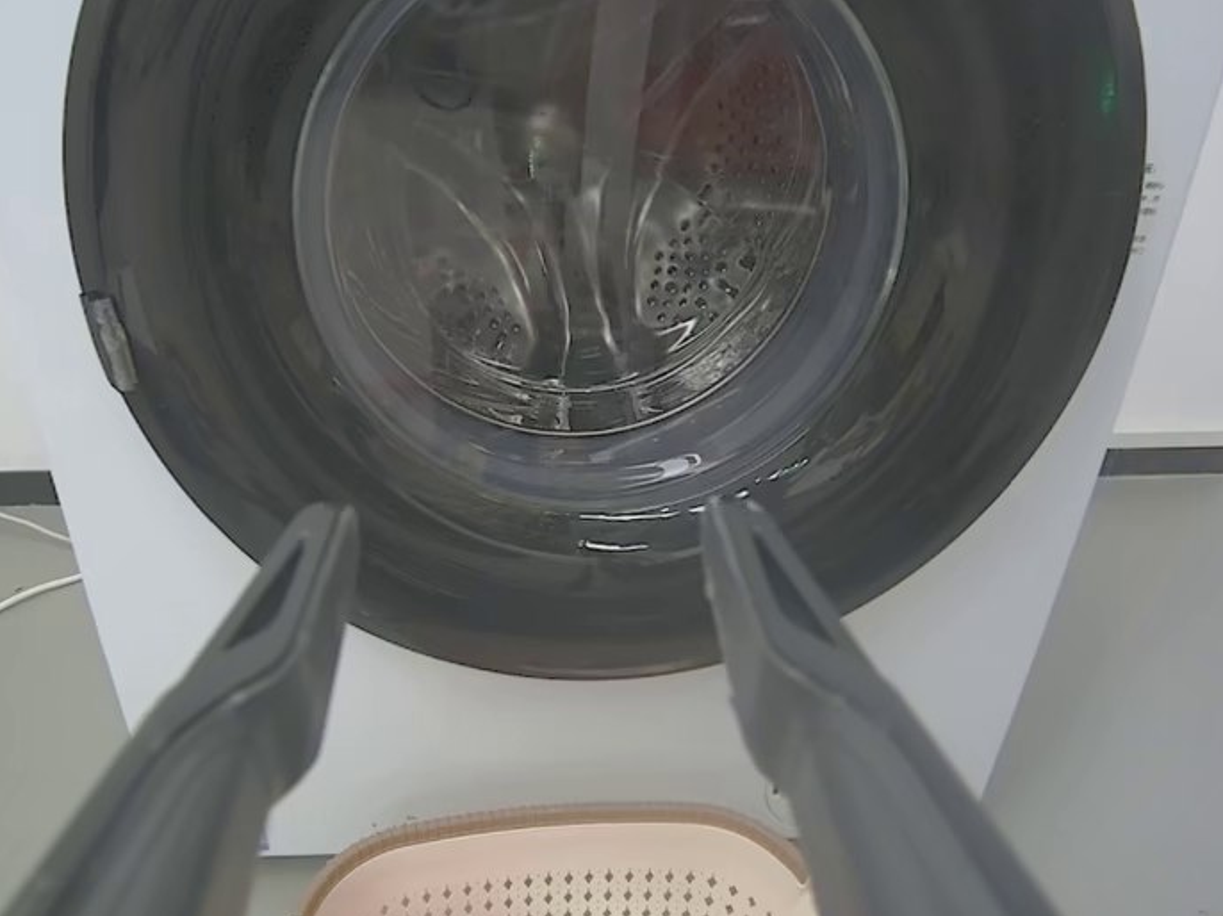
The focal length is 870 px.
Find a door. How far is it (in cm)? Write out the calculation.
Position in the image: (1018, 212)
Edge pixels: (77, 267), (1124, 267)
Apparent size = 1124 - 77 = 1047 px
Real size ≈ 49.0 cm
Distance from the camera = focal length × real size / apparent size = 870 × 49.0 / 1047 = 40.7 cm
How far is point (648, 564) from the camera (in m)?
0.492
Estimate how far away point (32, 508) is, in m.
1.163
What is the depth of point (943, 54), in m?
0.379
